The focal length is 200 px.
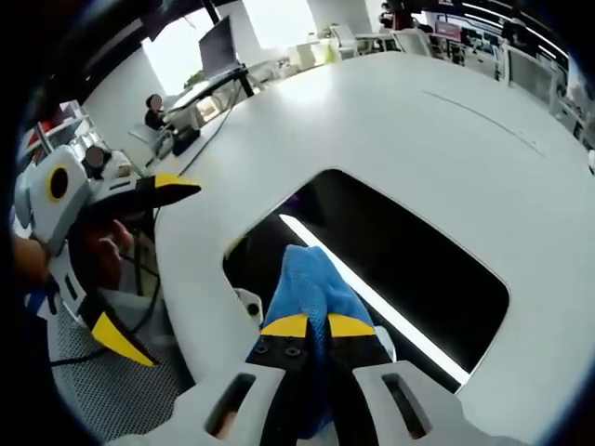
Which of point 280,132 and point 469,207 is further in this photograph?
point 280,132

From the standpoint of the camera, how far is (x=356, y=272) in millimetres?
143

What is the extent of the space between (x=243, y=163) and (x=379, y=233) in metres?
0.23

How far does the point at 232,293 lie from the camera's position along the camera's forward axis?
0.538 feet

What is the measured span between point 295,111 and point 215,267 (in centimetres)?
31.9

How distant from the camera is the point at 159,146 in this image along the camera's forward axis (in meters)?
1.73

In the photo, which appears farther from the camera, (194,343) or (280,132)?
(280,132)

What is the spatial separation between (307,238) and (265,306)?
0.07 m

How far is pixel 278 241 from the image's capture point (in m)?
0.18

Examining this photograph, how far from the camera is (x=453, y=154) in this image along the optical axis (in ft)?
0.61

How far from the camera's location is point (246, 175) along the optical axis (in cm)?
25.4

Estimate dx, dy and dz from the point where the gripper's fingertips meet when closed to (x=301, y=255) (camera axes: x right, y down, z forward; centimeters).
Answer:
(-1.7, -3.7, 0.2)

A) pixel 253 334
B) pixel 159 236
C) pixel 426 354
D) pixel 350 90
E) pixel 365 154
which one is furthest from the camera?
pixel 350 90

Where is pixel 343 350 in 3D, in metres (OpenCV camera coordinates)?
(0.014, 0.051, 0.069)

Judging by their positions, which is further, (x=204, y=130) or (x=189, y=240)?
(x=204, y=130)

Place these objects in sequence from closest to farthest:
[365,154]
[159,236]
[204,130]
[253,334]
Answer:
[253,334]
[365,154]
[159,236]
[204,130]

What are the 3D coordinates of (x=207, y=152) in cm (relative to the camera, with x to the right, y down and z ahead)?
(-21.2, -15.5, 34.6)

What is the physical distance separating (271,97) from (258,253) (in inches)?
18.47

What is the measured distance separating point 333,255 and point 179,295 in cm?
17.6

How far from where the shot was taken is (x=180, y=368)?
0.423 feet

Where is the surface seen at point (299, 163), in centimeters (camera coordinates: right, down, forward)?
(-1.3, -7.9, 23.5)

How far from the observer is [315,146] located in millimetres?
249

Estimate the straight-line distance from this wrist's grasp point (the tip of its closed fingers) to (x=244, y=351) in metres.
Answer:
0.08

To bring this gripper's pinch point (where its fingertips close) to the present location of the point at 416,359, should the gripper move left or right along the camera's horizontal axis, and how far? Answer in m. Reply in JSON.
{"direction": "right", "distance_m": 0.061}

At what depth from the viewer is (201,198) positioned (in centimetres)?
25.8

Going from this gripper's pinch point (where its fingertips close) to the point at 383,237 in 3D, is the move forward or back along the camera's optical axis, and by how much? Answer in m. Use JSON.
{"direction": "forward", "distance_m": 0.025}

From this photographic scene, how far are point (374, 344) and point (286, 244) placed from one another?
0.389 ft
